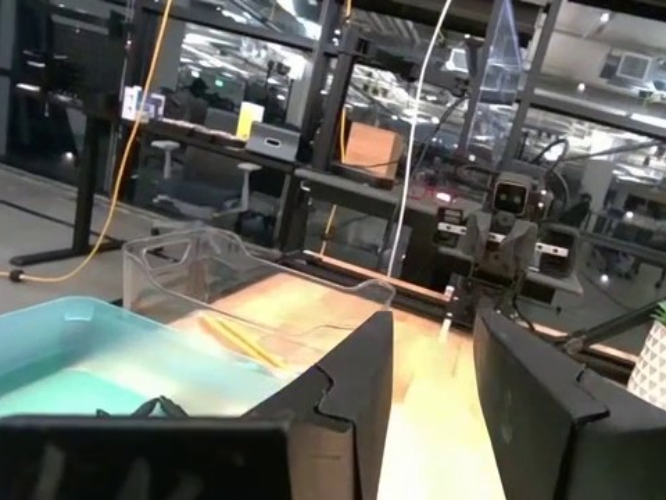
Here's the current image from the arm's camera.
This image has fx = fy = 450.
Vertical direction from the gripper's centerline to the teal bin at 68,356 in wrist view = Down
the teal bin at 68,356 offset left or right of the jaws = Left 12in
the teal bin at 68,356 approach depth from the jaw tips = 9in
